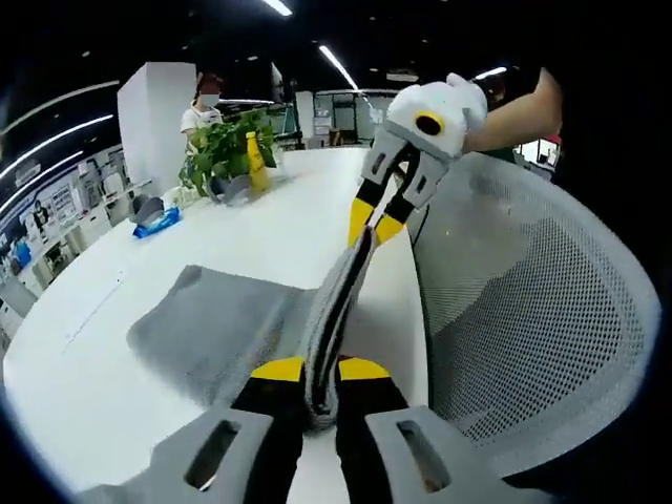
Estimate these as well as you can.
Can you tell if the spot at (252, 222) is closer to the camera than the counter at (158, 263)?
no
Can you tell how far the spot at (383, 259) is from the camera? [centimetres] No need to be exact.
It's about 35 cm away.
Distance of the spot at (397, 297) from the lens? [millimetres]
274 mm.
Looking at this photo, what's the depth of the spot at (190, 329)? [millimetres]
235 mm.
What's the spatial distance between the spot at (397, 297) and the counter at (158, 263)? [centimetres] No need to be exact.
Around 47 cm, point to point.
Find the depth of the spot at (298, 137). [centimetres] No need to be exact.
The spot at (298, 137) sits about 187 cm away.
